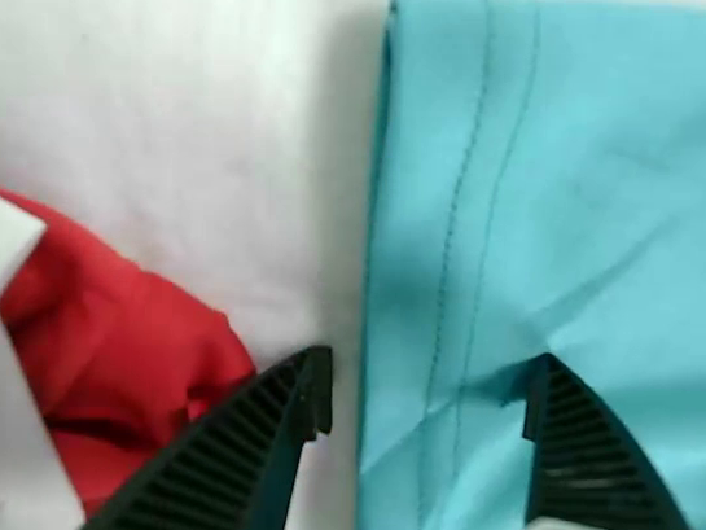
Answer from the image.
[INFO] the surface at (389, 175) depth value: 104 mm
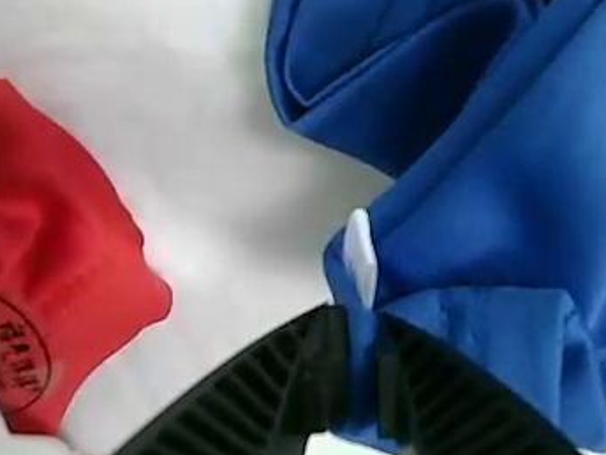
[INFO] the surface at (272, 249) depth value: 168 mm
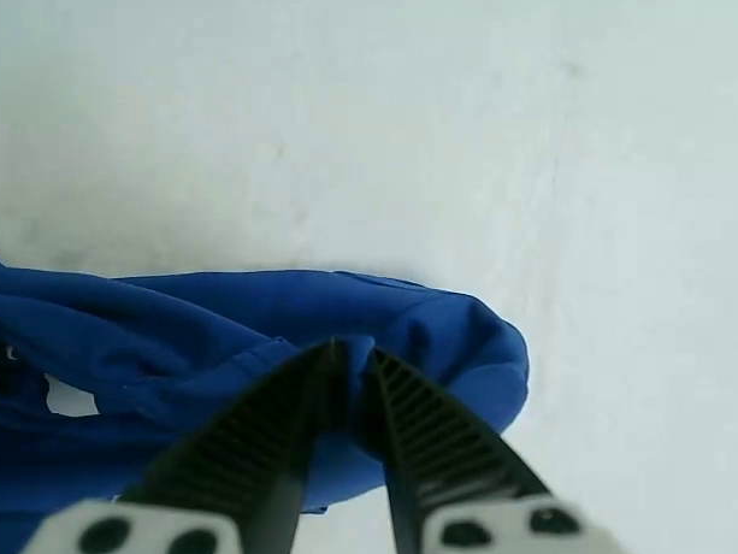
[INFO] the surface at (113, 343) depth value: 174 mm
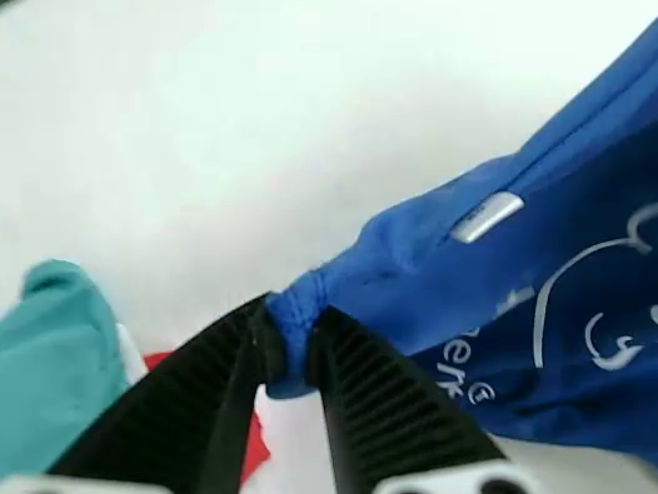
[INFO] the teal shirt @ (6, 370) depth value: 301 mm
